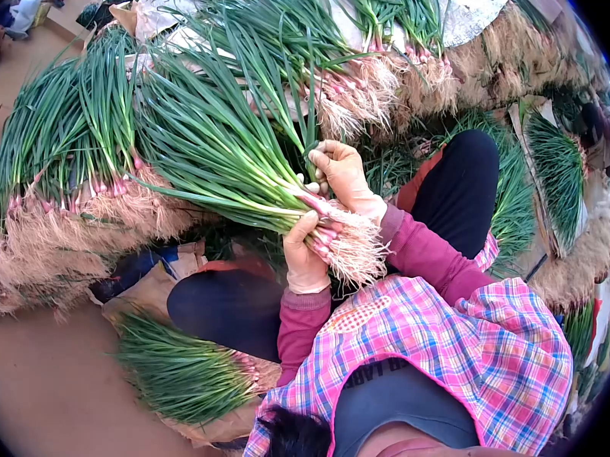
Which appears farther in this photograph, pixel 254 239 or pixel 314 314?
pixel 254 239

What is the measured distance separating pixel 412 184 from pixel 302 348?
0.443 meters

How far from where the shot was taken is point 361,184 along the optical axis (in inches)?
13.88

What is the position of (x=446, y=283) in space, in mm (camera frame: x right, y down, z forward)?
(238, 92, 333)

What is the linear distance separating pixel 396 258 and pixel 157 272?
66.0 centimetres

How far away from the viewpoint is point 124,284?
630 mm

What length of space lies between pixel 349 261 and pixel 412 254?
0.385 ft

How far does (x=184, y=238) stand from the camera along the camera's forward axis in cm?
66.1

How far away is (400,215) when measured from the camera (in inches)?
13.61

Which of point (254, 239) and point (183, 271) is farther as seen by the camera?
point (254, 239)

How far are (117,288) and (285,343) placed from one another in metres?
0.687

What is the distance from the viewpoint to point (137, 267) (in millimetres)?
617

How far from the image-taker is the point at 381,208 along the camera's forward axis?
0.347 m

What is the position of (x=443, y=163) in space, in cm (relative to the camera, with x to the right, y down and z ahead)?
(30.1, -13.6, 42.7)

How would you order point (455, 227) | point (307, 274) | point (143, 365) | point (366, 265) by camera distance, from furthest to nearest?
1. point (143, 365)
2. point (455, 227)
3. point (307, 274)
4. point (366, 265)

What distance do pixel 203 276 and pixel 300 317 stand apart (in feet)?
0.703

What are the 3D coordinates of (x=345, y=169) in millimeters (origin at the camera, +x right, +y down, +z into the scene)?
(61, -88, 340)

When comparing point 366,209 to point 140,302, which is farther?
point 140,302

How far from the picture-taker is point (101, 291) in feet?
2.016

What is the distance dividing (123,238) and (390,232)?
1.967ft

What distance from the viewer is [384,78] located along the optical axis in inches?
14.75

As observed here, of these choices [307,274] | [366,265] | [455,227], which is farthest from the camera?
[455,227]

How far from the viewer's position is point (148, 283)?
2.025 ft
